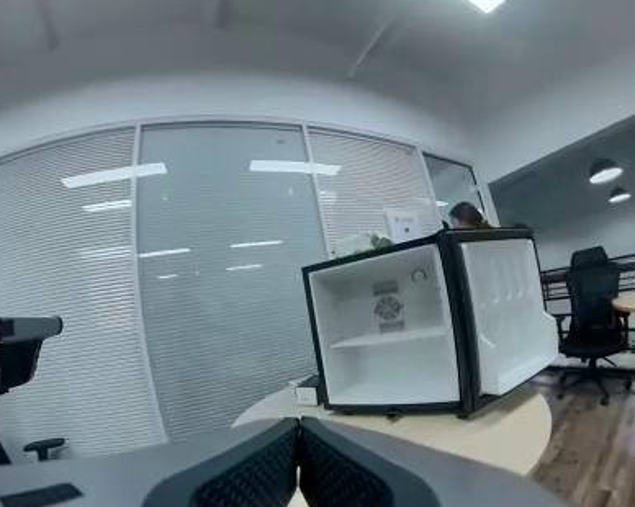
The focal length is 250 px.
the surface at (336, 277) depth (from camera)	32.1 inches
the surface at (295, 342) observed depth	52.8 inches
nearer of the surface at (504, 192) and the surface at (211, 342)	the surface at (211, 342)
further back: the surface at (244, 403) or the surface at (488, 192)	the surface at (488, 192)
